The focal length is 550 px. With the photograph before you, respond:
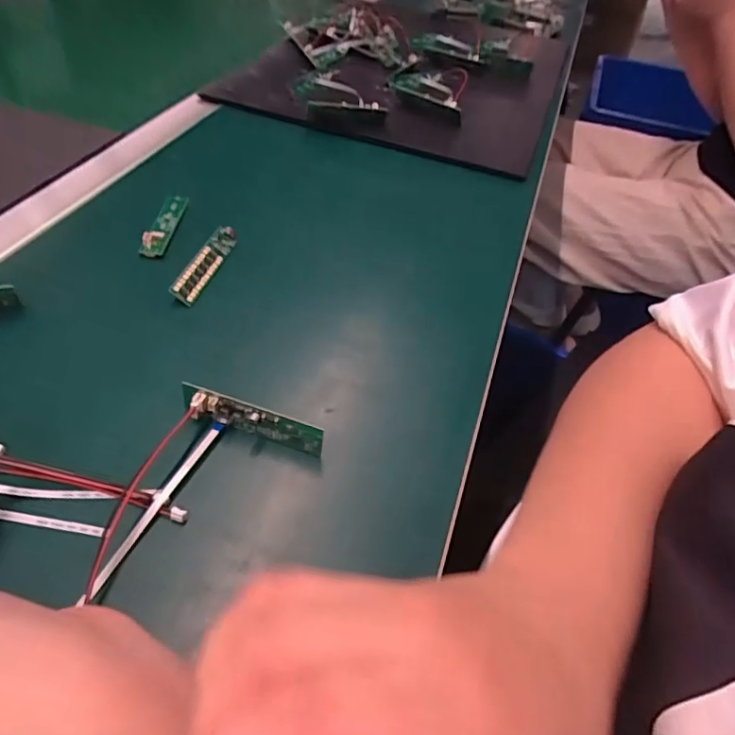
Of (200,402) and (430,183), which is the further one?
(430,183)

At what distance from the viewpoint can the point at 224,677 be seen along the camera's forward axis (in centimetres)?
13.2

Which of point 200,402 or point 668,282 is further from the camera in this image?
point 668,282

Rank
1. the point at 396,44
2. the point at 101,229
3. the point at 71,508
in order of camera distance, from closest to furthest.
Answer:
the point at 71,508, the point at 101,229, the point at 396,44

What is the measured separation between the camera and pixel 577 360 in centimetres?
99.2

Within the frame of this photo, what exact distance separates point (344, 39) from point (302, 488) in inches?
25.28

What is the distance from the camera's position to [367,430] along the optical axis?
1.058ft

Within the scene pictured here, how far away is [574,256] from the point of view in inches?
34.61

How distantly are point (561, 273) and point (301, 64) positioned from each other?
51.2 centimetres

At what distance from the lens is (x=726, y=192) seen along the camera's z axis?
80.4cm

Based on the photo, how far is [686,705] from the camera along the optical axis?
0.155m

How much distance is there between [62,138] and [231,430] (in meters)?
0.434

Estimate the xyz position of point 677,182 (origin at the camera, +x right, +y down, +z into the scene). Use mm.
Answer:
(488, -291, 862)

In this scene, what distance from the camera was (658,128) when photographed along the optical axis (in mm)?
1025

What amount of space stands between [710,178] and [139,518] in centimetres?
90.5

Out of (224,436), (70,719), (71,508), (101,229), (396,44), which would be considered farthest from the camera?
(396,44)

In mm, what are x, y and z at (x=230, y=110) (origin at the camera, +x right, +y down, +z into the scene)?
(-146, -275, 585)

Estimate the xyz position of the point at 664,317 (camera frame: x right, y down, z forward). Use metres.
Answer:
(0.165, -0.028, 0.305)

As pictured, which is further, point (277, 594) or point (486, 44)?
point (486, 44)

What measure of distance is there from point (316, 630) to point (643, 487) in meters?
0.170

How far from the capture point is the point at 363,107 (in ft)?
1.880

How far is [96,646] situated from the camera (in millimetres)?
144

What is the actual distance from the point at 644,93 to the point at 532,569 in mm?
1208
